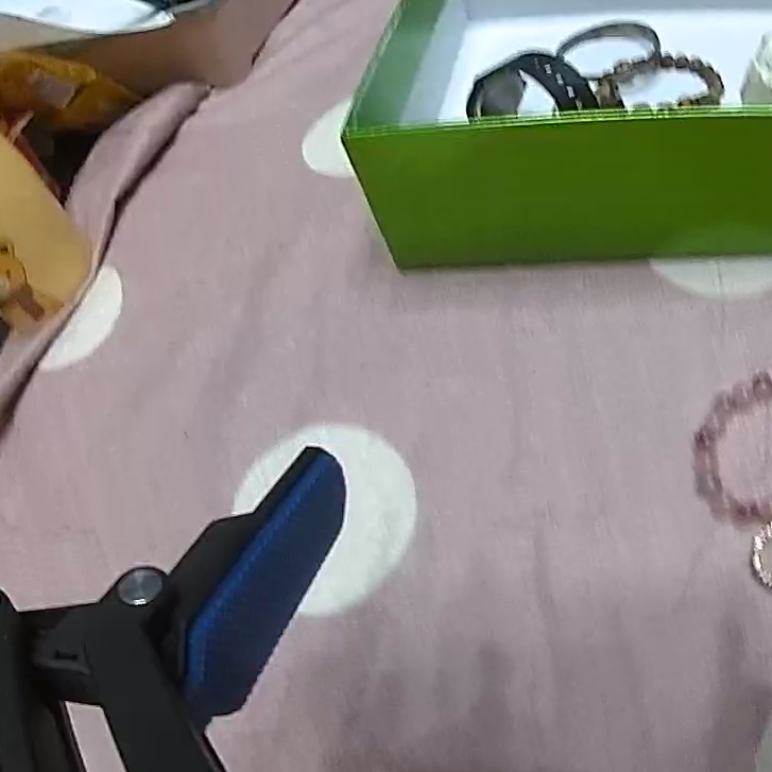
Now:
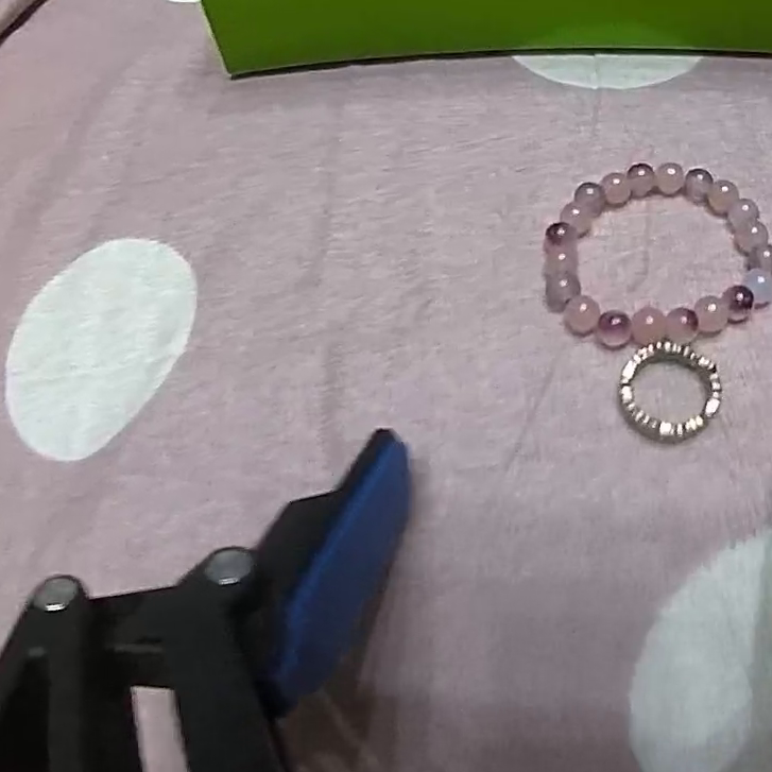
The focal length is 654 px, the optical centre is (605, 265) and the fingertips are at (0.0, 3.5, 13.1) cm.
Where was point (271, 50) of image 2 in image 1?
[435, 252]
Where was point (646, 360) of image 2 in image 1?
[769, 537]
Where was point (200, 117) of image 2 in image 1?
[378, 311]
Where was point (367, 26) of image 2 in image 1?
[522, 237]
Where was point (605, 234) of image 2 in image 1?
[736, 434]
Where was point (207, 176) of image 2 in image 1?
[399, 373]
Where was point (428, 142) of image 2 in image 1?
[590, 354]
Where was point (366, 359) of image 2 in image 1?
[565, 538]
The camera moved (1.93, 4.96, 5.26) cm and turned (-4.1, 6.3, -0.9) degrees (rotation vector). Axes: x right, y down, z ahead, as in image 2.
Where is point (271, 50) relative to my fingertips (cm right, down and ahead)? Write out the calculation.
Match in image 1: (435, 252)
Lens distortion: too large to triangulate
Depth: about 19.2 cm
Right of the camera: about -11.3 cm
Down from the camera: about -7.3 cm
From the fingertips = (right, down, depth) - fingertips = (-11.3, -7.3, 19.2) - (0.0, 3.5, 13.1) = (-11.3, -10.8, 6.1) cm
Would the fingertips close on that exact spot? no
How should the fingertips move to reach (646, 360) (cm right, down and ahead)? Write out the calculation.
Match in image 1: (769, 537)
Lens distortion: too large to triangulate
Depth: about 14.2 cm
Right of the camera = (x - centre x) * depth / focal length = (646 - 605) * 14.2 / 654 = 0.9 cm
Down from the camera = (y - centre y) * depth / focal length = (360 - 265) * 14.2 / 654 = 2.1 cm
From the fingertips = (right, down, depth) - fingertips = (0.9, 2.1, 14.2) - (0.0, 3.5, 13.1) = (0.9, -1.4, 1.1) cm
Would the fingertips close on that exact spot? maybe
